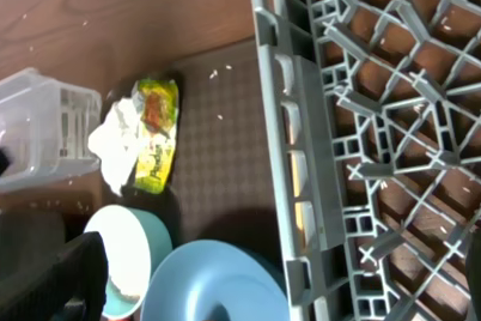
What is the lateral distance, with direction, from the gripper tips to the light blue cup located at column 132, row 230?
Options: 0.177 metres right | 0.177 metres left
0.177 metres left

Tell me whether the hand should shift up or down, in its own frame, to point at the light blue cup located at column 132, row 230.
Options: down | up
down

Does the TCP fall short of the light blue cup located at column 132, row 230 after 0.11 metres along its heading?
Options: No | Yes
Yes

